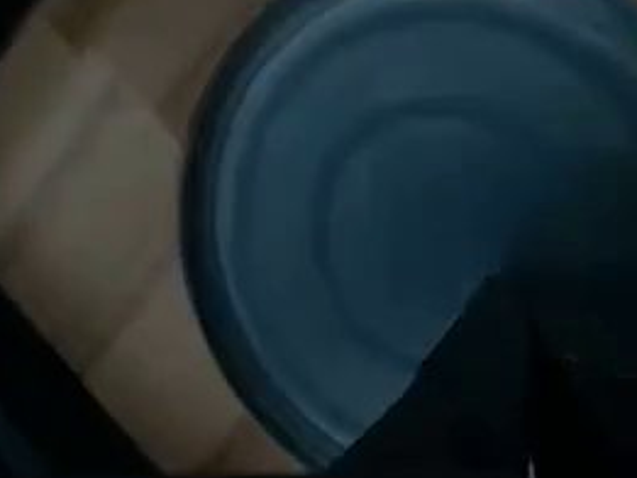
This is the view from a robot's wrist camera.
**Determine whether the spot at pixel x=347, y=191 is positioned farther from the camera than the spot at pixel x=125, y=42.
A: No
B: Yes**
A

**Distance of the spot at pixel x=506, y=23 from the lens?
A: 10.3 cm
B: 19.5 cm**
A

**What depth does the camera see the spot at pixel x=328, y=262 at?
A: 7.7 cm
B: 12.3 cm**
B

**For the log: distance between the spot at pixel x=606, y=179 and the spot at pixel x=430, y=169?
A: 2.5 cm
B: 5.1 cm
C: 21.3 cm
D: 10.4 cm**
A

